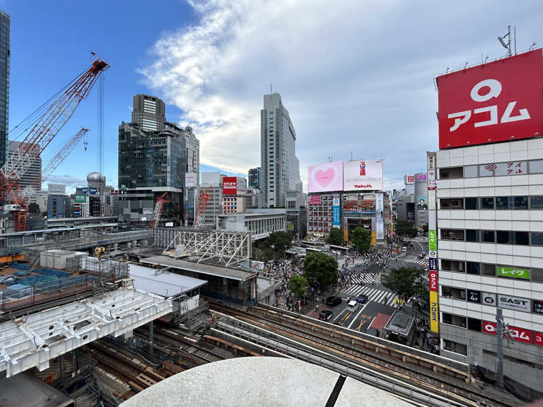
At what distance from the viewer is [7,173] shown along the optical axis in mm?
47688

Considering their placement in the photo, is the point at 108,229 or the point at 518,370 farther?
the point at 108,229

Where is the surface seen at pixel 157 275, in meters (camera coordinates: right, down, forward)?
(-11.96, 7.60, 22.20)

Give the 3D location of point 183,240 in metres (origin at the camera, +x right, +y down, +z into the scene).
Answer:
(-12.40, 5.22, 29.78)

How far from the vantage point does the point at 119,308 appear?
11812mm

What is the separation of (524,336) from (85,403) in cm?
2440

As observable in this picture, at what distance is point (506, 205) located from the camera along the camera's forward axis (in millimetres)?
14805

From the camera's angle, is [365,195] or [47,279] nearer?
[47,279]

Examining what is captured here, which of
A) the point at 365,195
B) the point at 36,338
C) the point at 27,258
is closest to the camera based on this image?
the point at 36,338

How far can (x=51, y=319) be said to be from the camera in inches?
404

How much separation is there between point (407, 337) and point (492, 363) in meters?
5.23

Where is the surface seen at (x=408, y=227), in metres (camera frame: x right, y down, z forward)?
(51.93, 9.10, 79.75)

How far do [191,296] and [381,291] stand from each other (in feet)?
96.5

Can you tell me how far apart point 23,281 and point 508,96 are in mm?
35826

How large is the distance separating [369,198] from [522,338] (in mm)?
55941

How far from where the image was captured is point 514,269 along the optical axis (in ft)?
46.9

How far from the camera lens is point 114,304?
41.3 ft

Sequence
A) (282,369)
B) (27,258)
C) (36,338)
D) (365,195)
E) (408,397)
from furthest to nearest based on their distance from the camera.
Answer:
(365,195)
(27,258)
(408,397)
(36,338)
(282,369)

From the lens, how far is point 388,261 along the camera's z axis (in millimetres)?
50531

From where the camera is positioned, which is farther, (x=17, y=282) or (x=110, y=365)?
(x=17, y=282)

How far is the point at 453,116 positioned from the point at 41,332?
2905 cm

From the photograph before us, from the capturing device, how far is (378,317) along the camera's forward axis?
83.5ft

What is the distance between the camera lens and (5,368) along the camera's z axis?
6926mm
